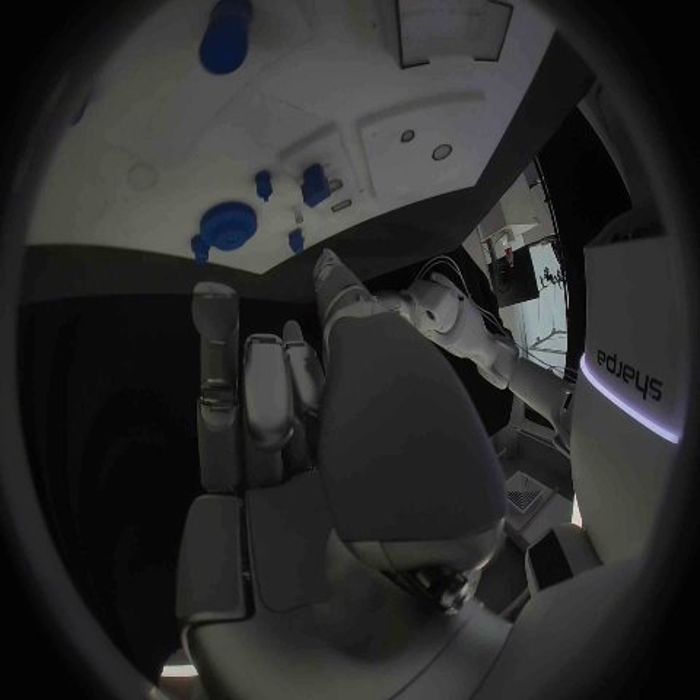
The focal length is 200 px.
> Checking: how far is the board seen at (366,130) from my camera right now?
11.6 cm
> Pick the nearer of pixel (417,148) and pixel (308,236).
Pixel (417,148)
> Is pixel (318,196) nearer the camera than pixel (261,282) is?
Yes
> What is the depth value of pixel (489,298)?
114.8 cm
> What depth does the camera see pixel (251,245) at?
23.5 cm
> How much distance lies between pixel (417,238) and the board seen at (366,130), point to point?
33.4 cm
